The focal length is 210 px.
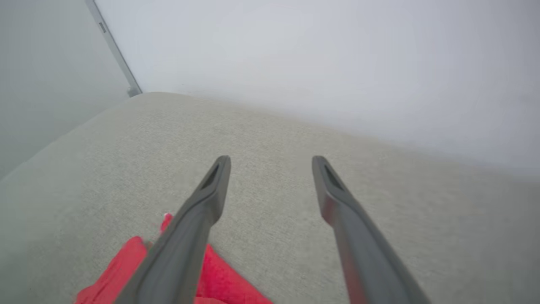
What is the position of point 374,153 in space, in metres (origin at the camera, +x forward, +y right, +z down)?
(0.352, 0.180, 0.006)

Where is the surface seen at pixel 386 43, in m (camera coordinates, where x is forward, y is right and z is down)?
(0.400, 0.231, -0.211)

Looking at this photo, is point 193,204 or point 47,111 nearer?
point 193,204

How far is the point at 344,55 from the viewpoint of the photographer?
45.1cm

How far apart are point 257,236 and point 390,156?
0.259 meters

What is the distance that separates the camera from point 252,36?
527mm

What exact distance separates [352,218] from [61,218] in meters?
0.419

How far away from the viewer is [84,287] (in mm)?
230

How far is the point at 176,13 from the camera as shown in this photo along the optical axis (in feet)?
1.963

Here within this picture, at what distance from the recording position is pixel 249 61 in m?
0.576

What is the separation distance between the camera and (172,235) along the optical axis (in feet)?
0.217

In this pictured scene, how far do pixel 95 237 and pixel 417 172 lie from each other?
0.476 m

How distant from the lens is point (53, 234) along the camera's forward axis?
28.1 cm

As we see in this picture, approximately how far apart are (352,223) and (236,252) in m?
0.206

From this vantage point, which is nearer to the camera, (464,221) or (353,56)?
(464,221)

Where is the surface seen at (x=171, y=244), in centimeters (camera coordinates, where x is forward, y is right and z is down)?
(6.4, -3.0, 2.9)

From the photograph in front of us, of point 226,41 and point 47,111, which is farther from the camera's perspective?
point 47,111

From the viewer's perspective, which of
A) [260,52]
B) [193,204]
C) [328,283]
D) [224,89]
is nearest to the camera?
[193,204]

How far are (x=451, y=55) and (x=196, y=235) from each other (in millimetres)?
502

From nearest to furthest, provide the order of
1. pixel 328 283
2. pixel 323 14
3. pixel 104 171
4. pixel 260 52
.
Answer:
pixel 328 283 → pixel 104 171 → pixel 323 14 → pixel 260 52

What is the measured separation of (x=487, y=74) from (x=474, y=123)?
0.104m

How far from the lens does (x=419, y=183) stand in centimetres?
29.8

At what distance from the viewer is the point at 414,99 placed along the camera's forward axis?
0.434m
